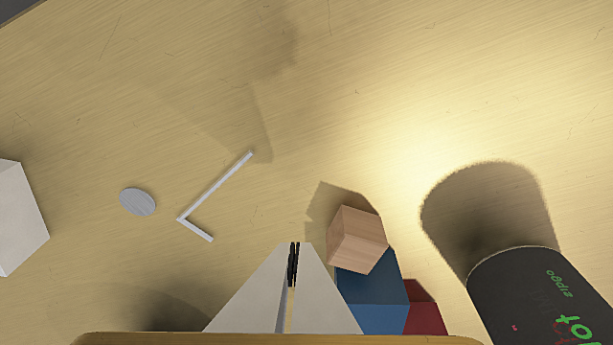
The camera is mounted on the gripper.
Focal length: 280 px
1. Estimate the distance from the camera to the coin near (137, 201). (Unit: cm)
19.9 cm
2. How far is the hex key near (208, 194) from me, looking through this camera in cm?
19.0 cm
3. Camera distance of the point at (414, 22) in cm?
13.4 cm
4. The point at (87, 325) or the cube near (355, 240): which one is farther away from the camera?
the point at (87, 325)
5. Check whether the point at (375, 36) lies at a greater depth than the point at (266, 178). Answer yes or no.
no
6. which one is more distant the point at (442, 65) or the point at (444, 280)
the point at (444, 280)
7. From where this photo was taken, how far away is the point at (103, 285) in cm?
25.8 cm
